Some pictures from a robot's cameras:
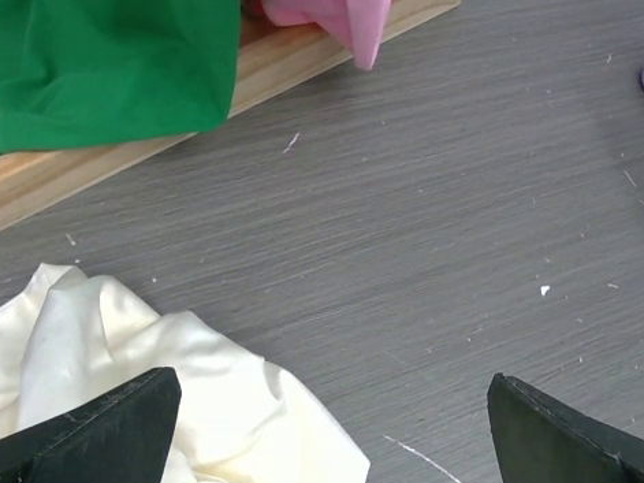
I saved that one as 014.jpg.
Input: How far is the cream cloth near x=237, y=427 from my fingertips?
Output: 18.0 centimeters
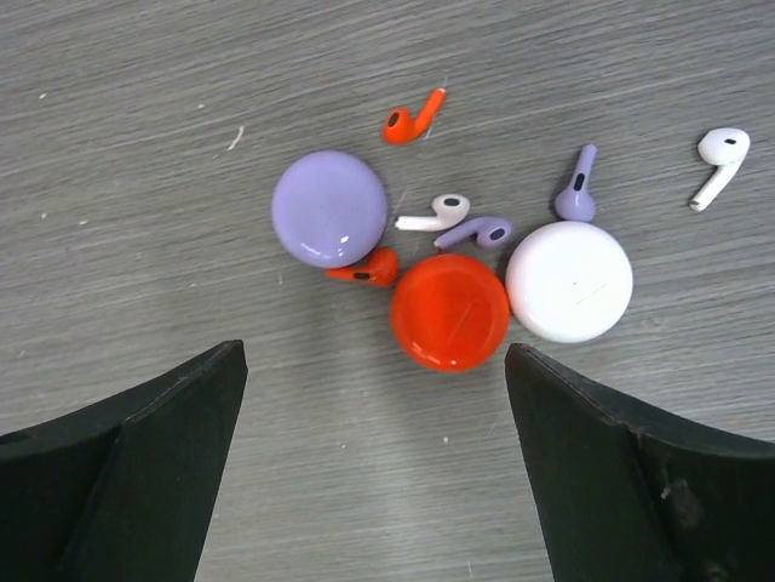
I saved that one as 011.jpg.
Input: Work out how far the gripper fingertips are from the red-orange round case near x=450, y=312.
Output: 5.3 centimeters
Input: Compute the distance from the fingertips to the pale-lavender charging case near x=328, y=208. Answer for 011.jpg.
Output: 7.4 centimeters
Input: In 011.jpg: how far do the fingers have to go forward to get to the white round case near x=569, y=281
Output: 4.2 centimeters
